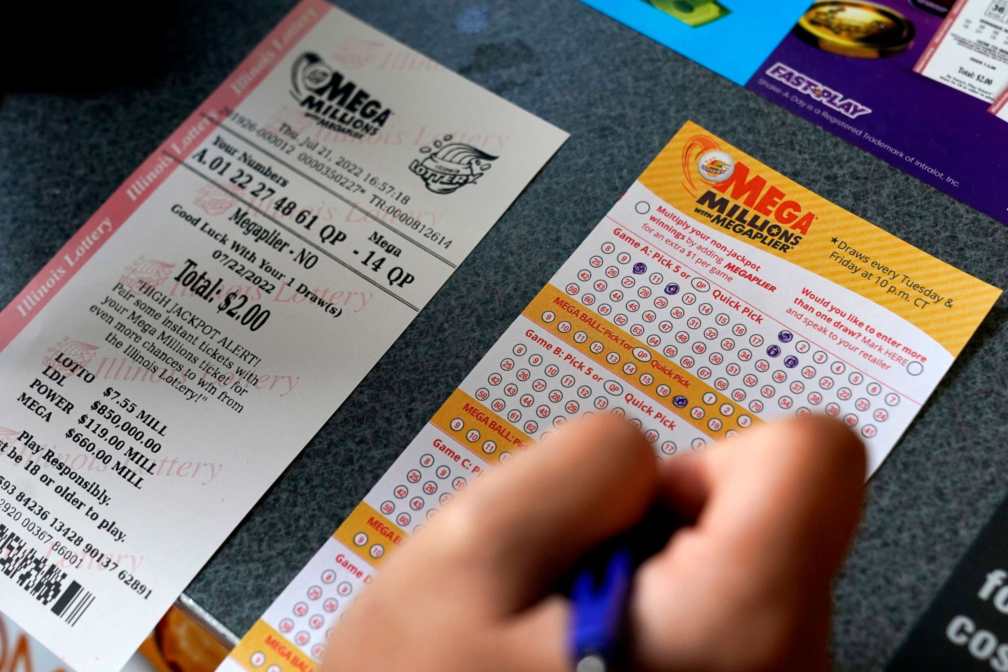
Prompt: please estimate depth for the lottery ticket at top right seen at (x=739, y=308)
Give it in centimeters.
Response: Its depth is about 21.7 cm.

